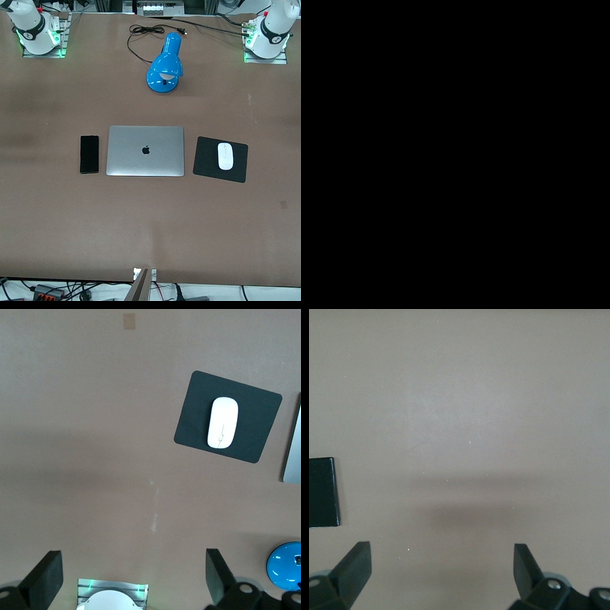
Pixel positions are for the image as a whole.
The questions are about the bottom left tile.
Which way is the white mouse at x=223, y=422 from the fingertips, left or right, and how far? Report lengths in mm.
For the white mouse at x=223, y=422: 167 millimetres right.
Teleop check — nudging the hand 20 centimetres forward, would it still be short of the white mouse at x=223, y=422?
yes
